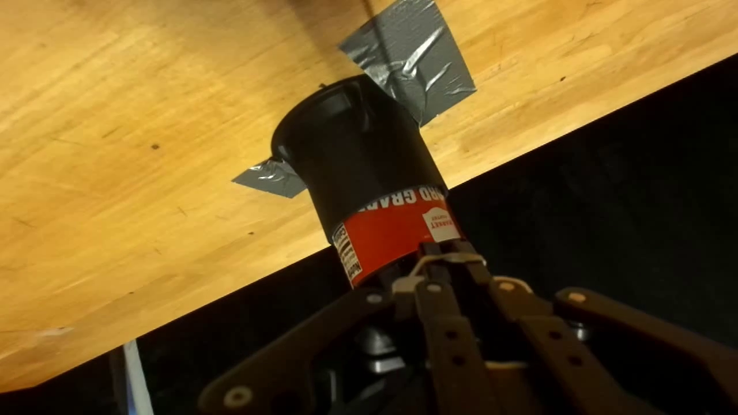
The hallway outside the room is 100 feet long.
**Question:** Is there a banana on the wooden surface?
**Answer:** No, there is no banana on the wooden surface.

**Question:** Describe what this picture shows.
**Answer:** A dark gripper reaches toward a black cylindrical container with a red label, which sits over the edge of a wooden surface near pieces of silver tape.

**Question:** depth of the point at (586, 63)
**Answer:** 34.2 cm

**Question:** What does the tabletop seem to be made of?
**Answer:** Light-colored wood

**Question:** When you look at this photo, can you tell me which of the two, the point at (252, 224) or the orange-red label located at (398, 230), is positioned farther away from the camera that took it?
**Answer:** the point at (252, 224)

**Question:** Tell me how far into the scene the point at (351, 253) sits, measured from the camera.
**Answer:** 23.5 cm

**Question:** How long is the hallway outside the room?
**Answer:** The hallway outside the room is 100 feet long.

